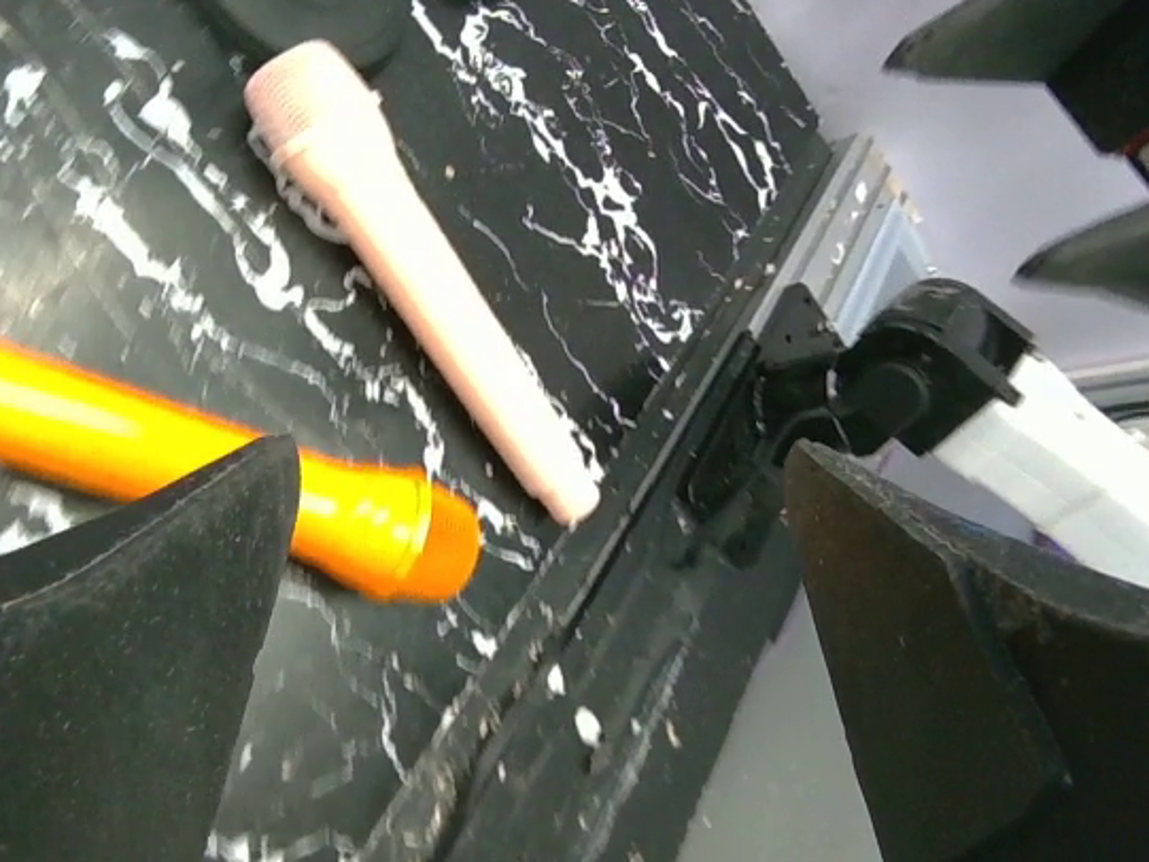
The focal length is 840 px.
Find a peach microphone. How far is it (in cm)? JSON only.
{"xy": [315, 109], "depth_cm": 31.8}
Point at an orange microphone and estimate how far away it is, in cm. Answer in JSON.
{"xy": [385, 531], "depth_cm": 29.9}
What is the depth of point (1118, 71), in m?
0.273
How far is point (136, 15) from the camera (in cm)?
32.4
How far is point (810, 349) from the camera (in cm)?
54.7
